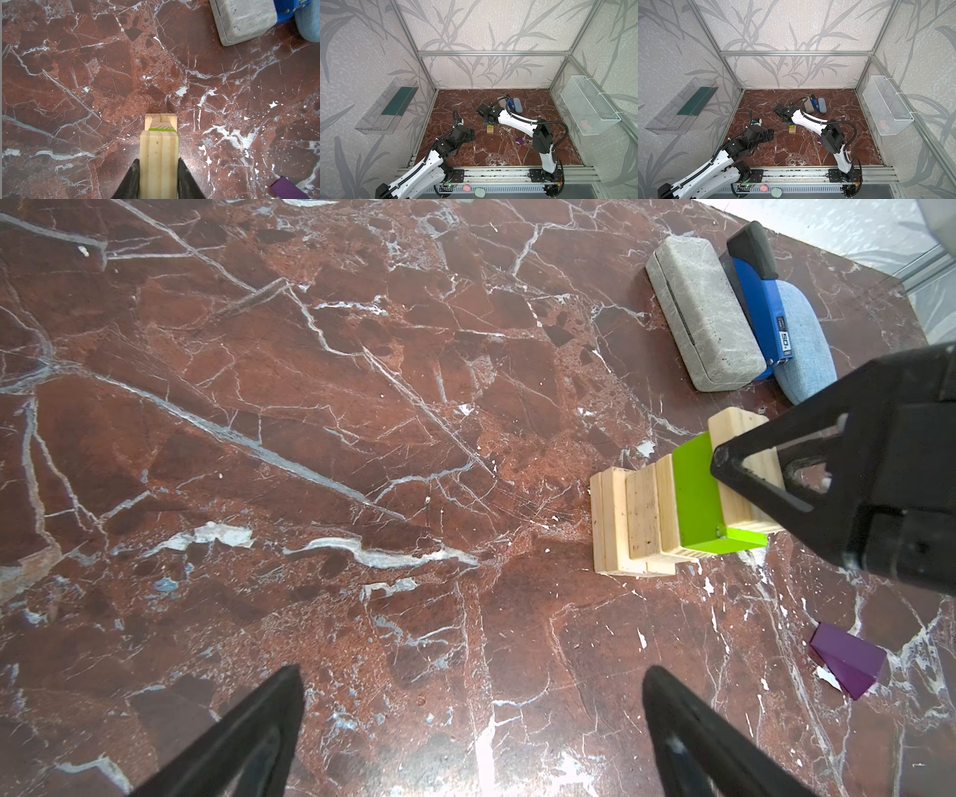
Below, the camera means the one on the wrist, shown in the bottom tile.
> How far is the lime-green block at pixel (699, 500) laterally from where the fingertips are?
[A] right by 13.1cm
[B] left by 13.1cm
[A] right by 13.1cm
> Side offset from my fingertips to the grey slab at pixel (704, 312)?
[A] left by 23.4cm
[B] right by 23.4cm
[B] right by 23.4cm
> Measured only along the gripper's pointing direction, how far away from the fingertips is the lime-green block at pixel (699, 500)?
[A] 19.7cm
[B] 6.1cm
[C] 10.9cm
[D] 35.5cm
[C] 10.9cm
